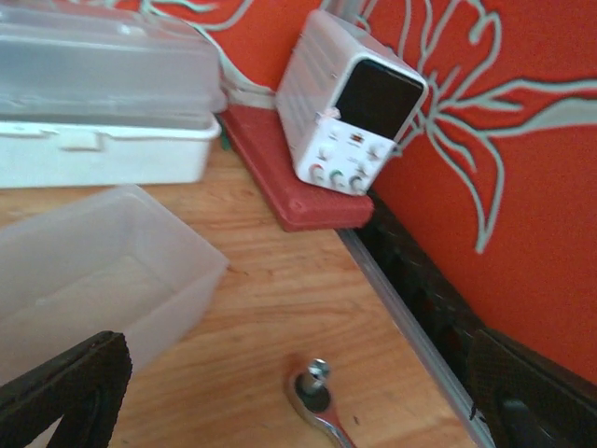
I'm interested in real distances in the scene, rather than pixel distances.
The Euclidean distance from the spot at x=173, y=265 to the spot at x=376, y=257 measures 25.4 cm.
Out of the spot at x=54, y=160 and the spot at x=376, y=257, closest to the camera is the spot at x=54, y=160.
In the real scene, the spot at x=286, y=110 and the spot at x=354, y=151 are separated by 13.4 cm, point to point.
